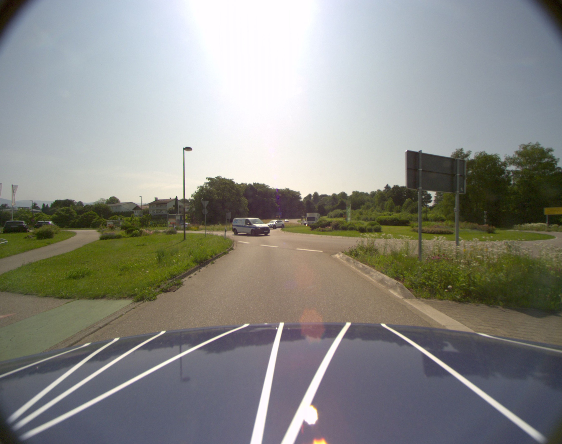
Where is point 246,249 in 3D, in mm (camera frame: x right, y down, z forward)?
(-2080, 1484, 11413)

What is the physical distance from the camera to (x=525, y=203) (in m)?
43.2

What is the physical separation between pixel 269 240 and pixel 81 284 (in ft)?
38.4

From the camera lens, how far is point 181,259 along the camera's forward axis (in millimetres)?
8557

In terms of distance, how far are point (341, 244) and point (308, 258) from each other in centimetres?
539

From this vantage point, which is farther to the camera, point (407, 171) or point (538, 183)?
point (538, 183)

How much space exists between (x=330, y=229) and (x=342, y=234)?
9.12 feet

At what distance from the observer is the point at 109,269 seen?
7456 mm

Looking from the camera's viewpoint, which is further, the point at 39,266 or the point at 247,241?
the point at 247,241

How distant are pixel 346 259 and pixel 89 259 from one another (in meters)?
13.1

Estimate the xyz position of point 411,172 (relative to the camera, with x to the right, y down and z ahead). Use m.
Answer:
(3.64, -1.44, 5.54)

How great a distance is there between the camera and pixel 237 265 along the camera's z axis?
7644mm

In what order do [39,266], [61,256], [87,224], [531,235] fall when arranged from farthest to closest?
[87,224]
[531,235]
[61,256]
[39,266]

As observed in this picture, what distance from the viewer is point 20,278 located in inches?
272

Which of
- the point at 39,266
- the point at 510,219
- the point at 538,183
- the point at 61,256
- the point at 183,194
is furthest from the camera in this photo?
the point at 510,219

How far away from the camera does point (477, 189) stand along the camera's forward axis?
153 feet

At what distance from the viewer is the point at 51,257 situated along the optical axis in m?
11.4

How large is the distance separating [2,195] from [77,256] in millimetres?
41007

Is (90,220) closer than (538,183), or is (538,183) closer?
(538,183)

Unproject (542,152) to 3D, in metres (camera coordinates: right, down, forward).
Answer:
(54.24, -14.84, 41.13)

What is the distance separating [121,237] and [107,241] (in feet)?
6.95

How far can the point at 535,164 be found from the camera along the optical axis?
4197 centimetres

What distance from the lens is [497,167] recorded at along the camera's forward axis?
4483 centimetres
